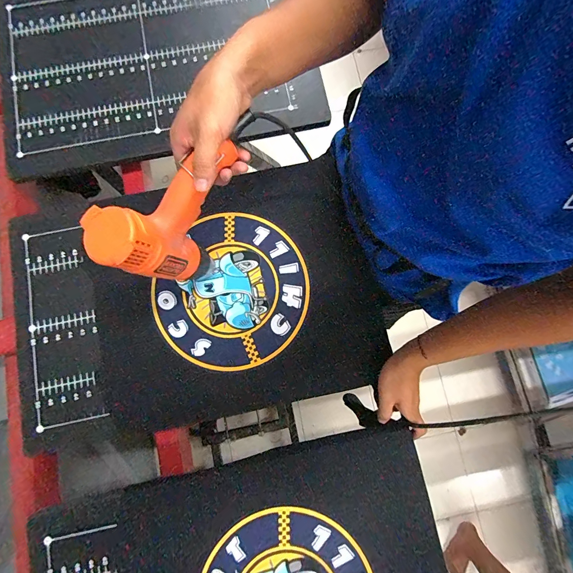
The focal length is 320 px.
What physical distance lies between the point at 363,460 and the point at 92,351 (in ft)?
1.561

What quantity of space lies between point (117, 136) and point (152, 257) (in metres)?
0.387

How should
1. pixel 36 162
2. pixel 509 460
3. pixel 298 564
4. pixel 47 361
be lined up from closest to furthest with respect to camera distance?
1. pixel 298 564
2. pixel 47 361
3. pixel 36 162
4. pixel 509 460

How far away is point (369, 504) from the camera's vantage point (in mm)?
491

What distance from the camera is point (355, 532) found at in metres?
0.476

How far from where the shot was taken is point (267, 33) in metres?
0.312

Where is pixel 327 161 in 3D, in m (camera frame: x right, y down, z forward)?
(0.068, -0.209, 0.530)

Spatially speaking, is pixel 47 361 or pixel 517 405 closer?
pixel 47 361

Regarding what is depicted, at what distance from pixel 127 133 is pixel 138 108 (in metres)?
0.057

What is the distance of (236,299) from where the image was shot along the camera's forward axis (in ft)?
1.752

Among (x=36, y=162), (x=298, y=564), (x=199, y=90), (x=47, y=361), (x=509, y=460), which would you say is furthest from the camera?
(x=509, y=460)

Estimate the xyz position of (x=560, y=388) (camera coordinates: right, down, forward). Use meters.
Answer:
(1.203, 0.449, 1.389)

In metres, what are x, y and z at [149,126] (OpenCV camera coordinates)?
(-0.257, -0.300, 0.592)

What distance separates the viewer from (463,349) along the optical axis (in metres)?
0.435

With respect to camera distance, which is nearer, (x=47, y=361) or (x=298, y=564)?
(x=298, y=564)

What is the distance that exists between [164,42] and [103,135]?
0.228 metres

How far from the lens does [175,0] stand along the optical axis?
2.104ft

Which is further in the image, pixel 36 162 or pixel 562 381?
pixel 562 381

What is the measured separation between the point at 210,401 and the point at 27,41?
78.4 centimetres

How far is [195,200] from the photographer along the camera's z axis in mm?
360

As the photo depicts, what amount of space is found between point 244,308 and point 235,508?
30.7cm

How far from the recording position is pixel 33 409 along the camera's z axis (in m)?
0.504

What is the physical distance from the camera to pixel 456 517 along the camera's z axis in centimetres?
131.7
